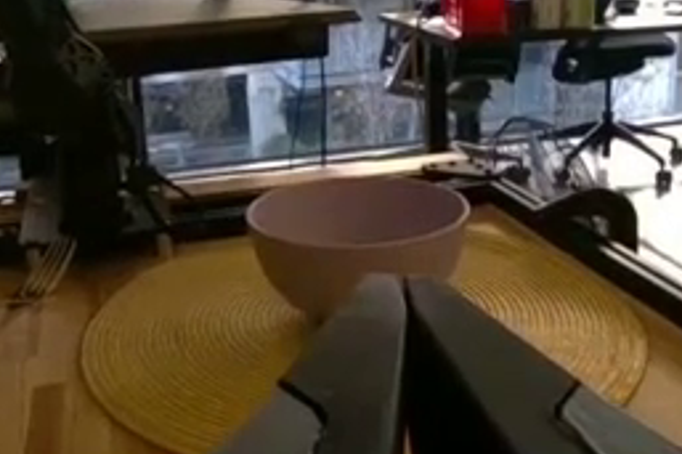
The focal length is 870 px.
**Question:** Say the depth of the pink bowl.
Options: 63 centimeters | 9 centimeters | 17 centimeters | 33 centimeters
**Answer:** 63 centimeters

